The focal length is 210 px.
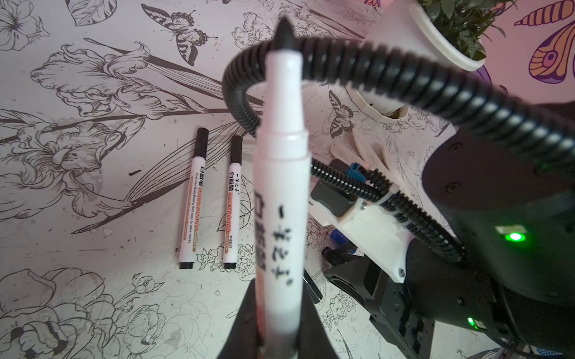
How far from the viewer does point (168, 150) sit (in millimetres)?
219

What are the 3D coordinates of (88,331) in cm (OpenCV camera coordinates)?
(-15.2, 10.9, 15.6)

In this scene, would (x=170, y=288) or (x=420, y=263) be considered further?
(x=170, y=288)

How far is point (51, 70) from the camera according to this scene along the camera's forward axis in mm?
191

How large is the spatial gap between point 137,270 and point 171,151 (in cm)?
11.1

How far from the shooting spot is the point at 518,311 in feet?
0.397

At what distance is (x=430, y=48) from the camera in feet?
0.914

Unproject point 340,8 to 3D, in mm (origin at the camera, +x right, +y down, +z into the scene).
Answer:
(120, -367, 473)

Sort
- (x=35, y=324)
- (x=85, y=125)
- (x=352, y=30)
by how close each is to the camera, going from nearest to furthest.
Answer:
1. (x=35, y=324)
2. (x=85, y=125)
3. (x=352, y=30)

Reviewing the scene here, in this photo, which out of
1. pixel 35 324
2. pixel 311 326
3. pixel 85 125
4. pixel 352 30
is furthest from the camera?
pixel 352 30

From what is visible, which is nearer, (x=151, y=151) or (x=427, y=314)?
(x=427, y=314)

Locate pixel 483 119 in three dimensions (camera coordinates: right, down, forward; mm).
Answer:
(47, -14, 53)

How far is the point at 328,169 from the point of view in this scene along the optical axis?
14.5cm

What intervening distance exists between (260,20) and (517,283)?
16.07 inches

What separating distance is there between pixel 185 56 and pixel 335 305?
0.344 m

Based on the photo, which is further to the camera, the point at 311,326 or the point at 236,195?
the point at 236,195

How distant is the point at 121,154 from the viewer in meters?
0.198

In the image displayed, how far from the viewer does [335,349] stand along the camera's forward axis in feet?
0.782

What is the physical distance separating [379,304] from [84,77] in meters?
0.331

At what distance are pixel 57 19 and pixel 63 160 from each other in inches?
6.02

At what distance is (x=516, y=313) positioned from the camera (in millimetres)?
122

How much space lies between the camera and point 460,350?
31.8 cm

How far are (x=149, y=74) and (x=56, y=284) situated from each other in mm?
206
